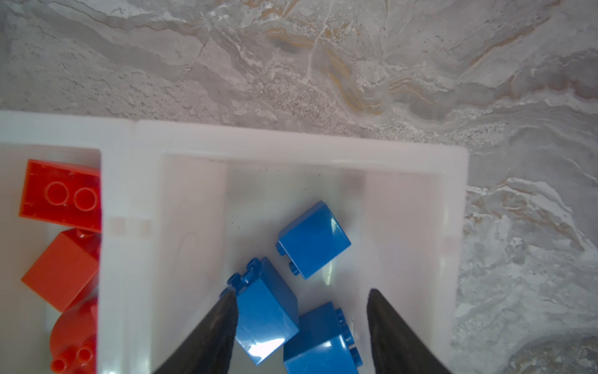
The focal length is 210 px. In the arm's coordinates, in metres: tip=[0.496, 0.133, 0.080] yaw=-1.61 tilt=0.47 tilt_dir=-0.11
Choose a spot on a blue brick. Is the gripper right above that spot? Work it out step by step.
Blue brick: at (312, 239)
Where the gripper would land: (296, 266)
Error right in the picture ≈ 0.010 m
Error up in the picture ≈ 0.015 m
Picture right, in the arm's axes = (cos(yaw), sin(yaw)) = (cos(-1.61), sin(-1.61)) = (-0.039, -0.999)
Picture up, in the arm's axes = (-sin(yaw), cos(yaw)) = (0.999, -0.039)
Move = error right * picture right + error up * picture up = 0.010 * (-0.039, -0.999) + 0.015 * (0.999, -0.039) = (0.015, -0.011) m
Goal = tip + move = (0.496, 0.133) + (0.015, -0.011) = (0.511, 0.122) m
Distance to move = sqrt(0.015^2 + (-0.011)^2) = 0.019 m
Lined up (within 0.02 m)? 0.019 < 0.02, so yes
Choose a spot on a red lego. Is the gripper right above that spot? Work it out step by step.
Red lego: at (61, 189)
Where the gripper would land: (296, 266)
Error right in the picture ≈ -0.140 m
Error up in the picture ≈ 0.047 m
Picture right, in the arm's axes = (cos(yaw), sin(yaw)) = (cos(-1.61), sin(-1.61)) = (-0.039, -0.999)
Picture up, in the arm's axes = (-sin(yaw), cos(yaw)) = (0.999, -0.039)
Move = error right * picture right + error up * picture up = -0.140 * (-0.039, -0.999) + 0.047 * (0.999, -0.039) = (0.052, 0.138) m
Goal = tip + move = (0.496, 0.133) + (0.052, 0.138) = (0.548, 0.271) m
Distance to move = sqrt(0.052^2 + 0.138^2) = 0.147 m
Lined up (within 0.02 m)? 0.147 >= 0.02, so no
